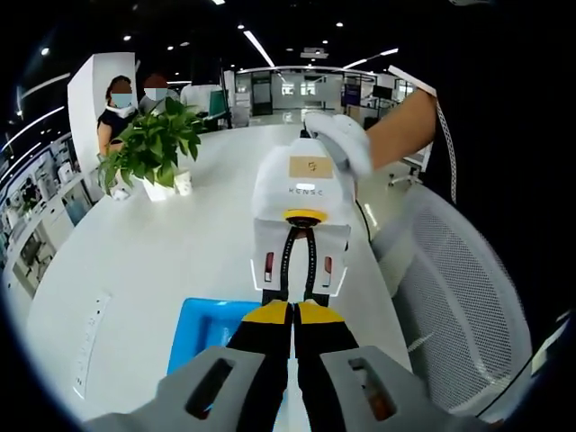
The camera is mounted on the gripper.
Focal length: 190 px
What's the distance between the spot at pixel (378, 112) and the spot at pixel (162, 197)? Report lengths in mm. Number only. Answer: 5029
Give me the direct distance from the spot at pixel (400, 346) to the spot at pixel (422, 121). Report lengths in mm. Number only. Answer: 376
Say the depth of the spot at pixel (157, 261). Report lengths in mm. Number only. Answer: 339
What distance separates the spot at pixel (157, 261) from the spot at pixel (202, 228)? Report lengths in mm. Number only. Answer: 142
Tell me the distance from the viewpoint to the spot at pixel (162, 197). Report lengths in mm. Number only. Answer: 554
